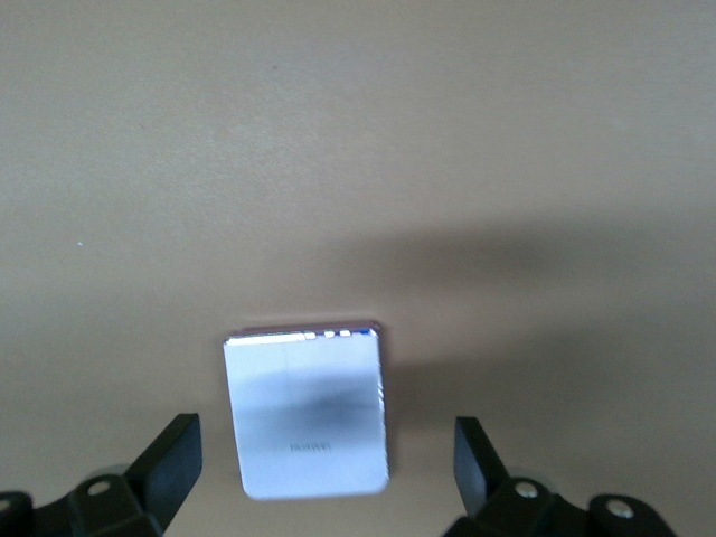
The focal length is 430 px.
Tell me the sideways distance I'd have to cover to line up with the phone at 308,410. Roughly 0.5 inches to the left for the phone at 308,410.
How far in front of the tool tip does the phone at 308,410 sit along the tool axis, ignoring sideways offset? Roughly 1.6 inches ahead of the tips.
